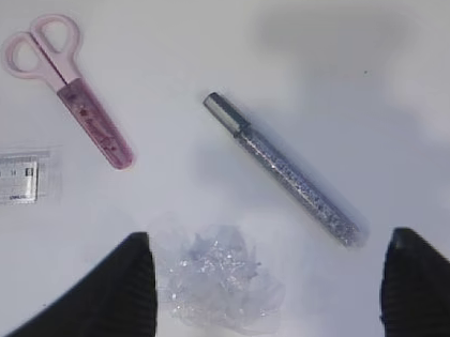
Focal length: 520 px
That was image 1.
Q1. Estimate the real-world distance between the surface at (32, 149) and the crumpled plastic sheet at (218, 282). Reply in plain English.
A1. They're about 6 in apart.

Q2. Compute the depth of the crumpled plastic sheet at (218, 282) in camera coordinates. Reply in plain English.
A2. It's 13 in away.

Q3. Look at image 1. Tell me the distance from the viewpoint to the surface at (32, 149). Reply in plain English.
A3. Estimated at 14 in.

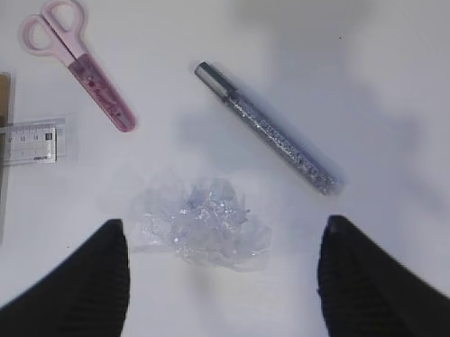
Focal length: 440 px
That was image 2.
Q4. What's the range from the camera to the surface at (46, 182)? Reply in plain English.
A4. Roughly 13 in.

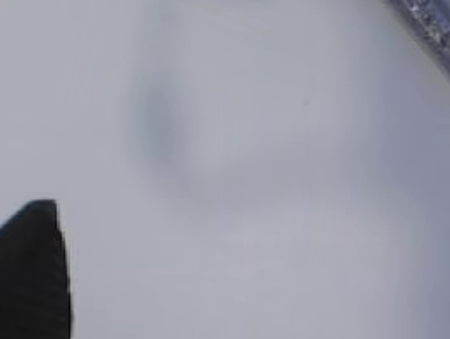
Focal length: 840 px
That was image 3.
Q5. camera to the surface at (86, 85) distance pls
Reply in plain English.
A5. About 12 in.

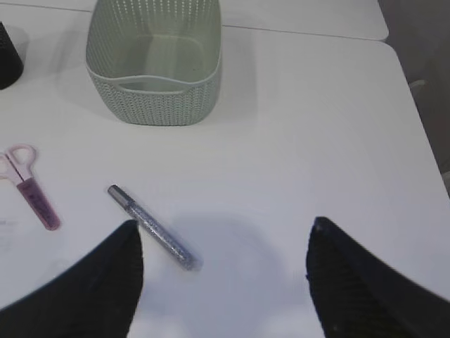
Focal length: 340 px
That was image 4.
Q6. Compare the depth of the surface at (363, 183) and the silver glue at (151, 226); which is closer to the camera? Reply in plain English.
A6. The silver glue at (151, 226), by the look of it.

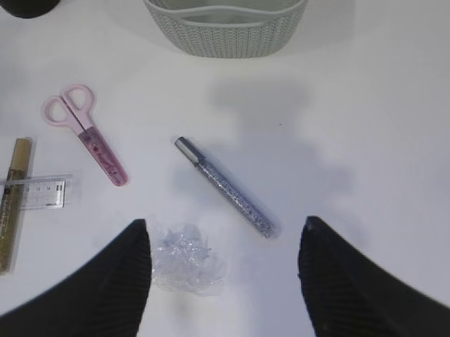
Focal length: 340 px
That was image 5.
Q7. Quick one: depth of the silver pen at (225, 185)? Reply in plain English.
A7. It's 13 in away.

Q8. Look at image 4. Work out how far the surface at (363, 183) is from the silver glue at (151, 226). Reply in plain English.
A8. That's roughly 10 in.

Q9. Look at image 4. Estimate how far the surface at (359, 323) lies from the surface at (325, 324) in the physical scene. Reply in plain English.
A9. It comes to 1 in.

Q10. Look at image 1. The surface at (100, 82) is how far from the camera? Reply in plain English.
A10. Its depth is about 14 in.

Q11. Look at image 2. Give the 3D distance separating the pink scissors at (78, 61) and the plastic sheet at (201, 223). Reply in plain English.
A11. 6 in or so.

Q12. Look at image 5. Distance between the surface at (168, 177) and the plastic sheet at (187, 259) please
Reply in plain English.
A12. That's roughly 3 in.

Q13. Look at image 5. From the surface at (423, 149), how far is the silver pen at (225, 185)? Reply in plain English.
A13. Looks like 8 in.

